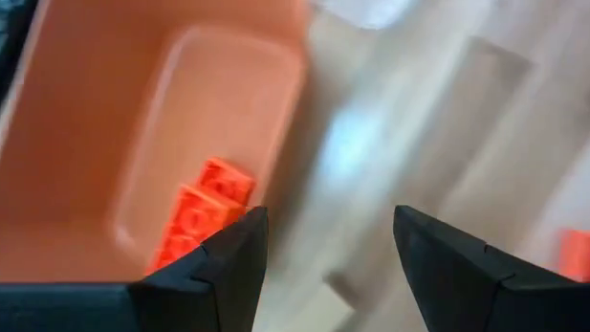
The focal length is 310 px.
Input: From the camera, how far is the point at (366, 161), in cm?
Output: about 19 cm
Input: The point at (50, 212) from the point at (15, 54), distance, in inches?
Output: about 7 in
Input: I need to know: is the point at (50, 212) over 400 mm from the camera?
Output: no
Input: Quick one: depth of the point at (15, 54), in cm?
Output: about 27 cm
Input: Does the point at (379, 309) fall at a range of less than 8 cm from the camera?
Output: no
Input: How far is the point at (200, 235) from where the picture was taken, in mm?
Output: about 170 mm
